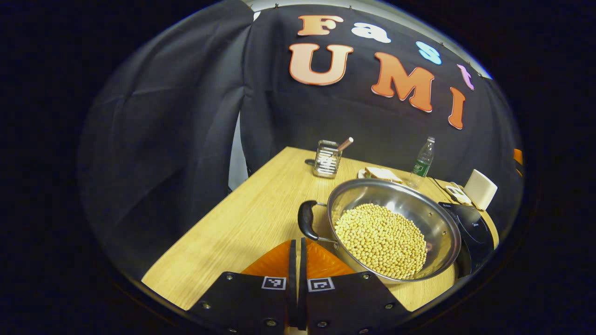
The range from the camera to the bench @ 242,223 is 0.216 m.
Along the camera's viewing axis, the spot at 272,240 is 0.197 m out.
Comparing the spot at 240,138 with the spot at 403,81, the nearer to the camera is the spot at 403,81.
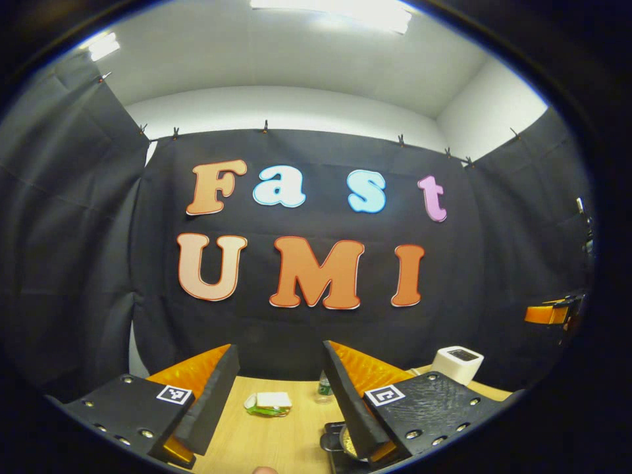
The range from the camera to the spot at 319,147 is 0.916 m.
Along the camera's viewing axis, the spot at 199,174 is 0.824 m out.
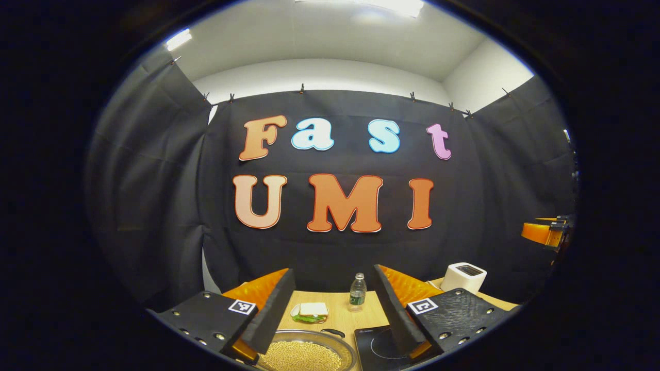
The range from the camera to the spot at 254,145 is 0.800 m.
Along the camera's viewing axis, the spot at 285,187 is 0.786 m out.
